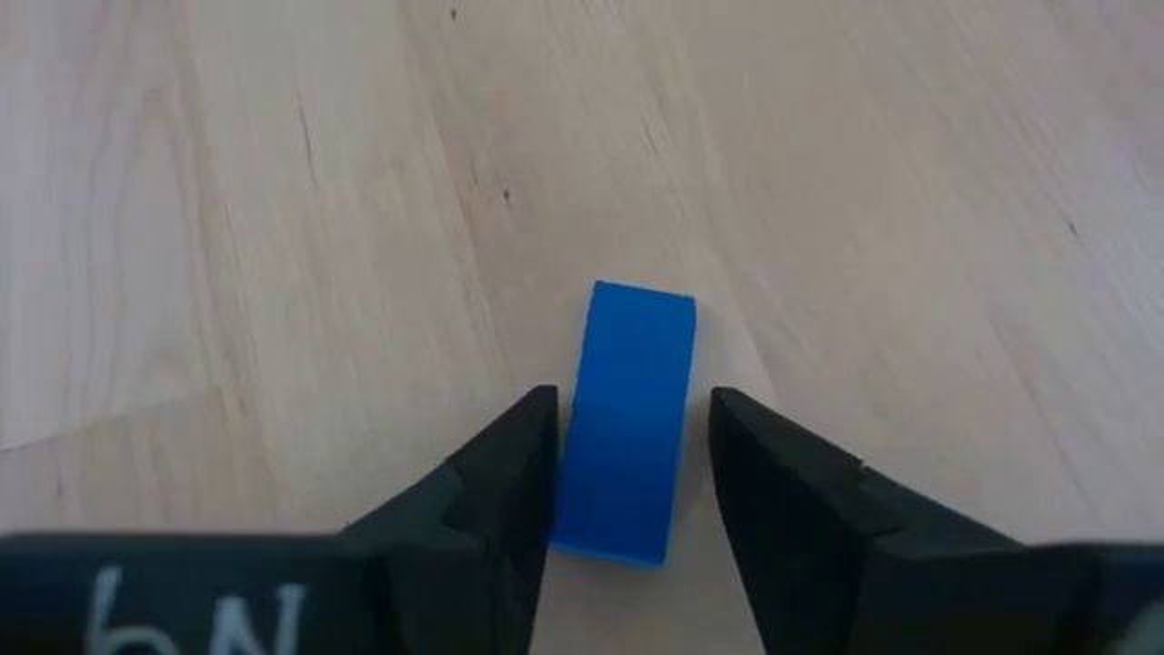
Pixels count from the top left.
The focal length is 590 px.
Query: Hey, how wide's the blue eraser (mm)? No need to be exact.
Result: 19 mm
Query: Give an estimate of the overall length of the blue eraser. Use mm. No need to be exact.
Result: 47 mm
